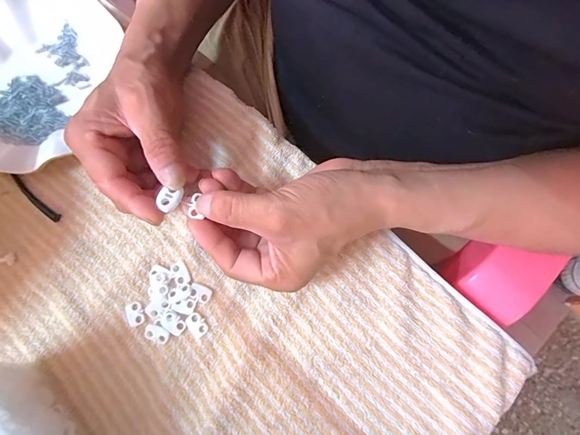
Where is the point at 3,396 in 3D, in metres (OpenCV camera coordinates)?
(-0.173, 0.107, 0.204)

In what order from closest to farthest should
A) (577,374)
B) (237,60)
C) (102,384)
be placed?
(102,384)
(237,60)
(577,374)

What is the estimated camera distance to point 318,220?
20.4cm

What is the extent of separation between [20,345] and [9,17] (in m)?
0.312

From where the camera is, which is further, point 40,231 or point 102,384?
point 40,231

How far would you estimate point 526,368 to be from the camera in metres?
0.253

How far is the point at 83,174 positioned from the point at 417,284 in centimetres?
29.7

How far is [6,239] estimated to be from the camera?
11.13 inches

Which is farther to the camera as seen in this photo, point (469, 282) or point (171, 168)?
point (469, 282)

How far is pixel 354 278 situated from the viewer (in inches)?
10.72

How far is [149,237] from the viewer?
0.934 feet

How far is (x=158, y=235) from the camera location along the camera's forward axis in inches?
11.20

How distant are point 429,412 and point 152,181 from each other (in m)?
0.269

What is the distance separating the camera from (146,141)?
225 millimetres

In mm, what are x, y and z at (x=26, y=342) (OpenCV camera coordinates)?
(-206, 97, 264)

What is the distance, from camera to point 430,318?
0.265 m

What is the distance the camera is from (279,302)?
26.4 centimetres

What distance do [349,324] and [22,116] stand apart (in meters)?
0.340

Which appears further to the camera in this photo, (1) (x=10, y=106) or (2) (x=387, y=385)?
(1) (x=10, y=106)

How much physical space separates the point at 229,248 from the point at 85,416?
0.549 ft

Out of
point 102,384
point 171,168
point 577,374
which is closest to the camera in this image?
point 171,168

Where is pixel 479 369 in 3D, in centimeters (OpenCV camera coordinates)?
(13.8, 11.1, 25.4)

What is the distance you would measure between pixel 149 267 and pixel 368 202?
18.2cm
